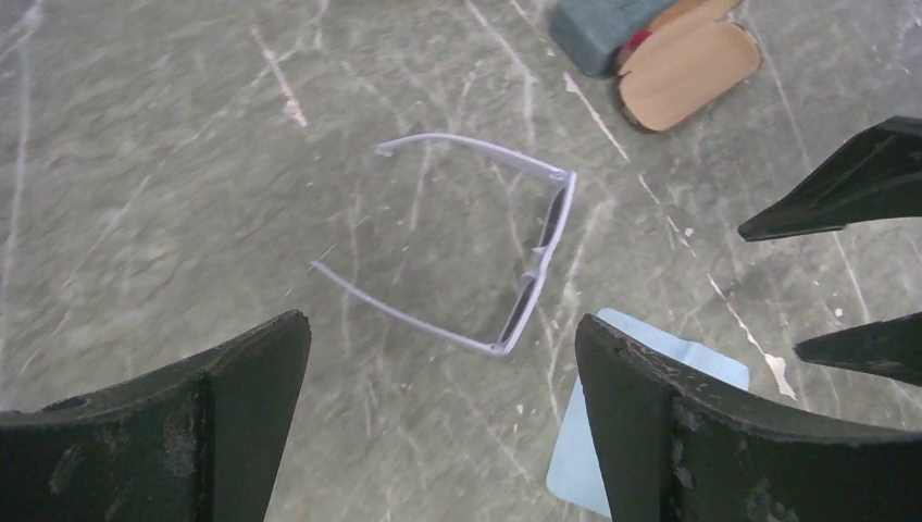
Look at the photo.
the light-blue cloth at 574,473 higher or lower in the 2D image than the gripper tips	Lower.
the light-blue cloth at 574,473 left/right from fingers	Right 86mm.
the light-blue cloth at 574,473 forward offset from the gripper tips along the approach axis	12mm.
